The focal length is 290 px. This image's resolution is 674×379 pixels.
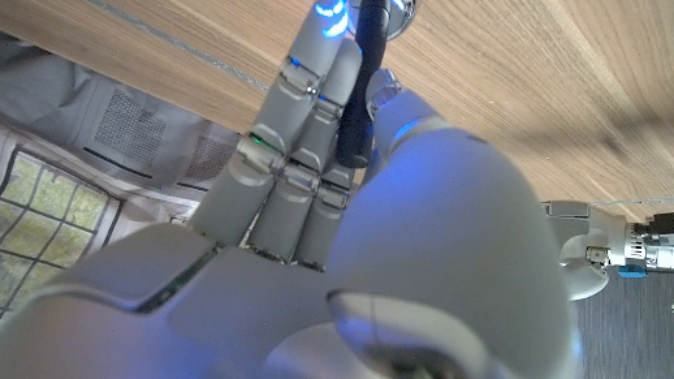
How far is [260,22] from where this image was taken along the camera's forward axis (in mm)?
360

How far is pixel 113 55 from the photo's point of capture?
1.664ft

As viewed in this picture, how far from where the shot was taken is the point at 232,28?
380 millimetres

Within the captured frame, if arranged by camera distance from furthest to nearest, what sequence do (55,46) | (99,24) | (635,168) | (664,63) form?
(55,46), (635,168), (99,24), (664,63)

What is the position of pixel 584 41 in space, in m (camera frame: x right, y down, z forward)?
(0.242, -0.134, 0.288)

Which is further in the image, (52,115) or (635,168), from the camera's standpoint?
(52,115)

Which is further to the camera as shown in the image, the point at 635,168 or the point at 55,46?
the point at 55,46

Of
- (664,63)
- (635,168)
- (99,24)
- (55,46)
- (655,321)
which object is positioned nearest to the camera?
(664,63)

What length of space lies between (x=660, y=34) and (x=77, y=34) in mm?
753

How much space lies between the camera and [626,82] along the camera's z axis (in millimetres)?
321

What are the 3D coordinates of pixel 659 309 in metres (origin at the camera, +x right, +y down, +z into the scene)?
(1.656, 0.571, 1.485)

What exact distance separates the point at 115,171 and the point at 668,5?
81.3 centimetres

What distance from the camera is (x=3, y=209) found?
0.48m

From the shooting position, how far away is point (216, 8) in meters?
0.35

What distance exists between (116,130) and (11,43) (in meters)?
0.21

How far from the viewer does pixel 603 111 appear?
14.63 inches

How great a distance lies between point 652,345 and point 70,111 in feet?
8.10

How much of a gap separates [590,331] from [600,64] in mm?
1983

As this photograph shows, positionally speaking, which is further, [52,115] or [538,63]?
[52,115]

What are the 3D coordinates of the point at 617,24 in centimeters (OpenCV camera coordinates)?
(25.1, -13.7, 26.5)

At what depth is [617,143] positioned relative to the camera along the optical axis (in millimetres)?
425

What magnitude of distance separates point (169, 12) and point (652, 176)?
2.543ft

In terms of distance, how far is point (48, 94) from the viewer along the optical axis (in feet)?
1.80
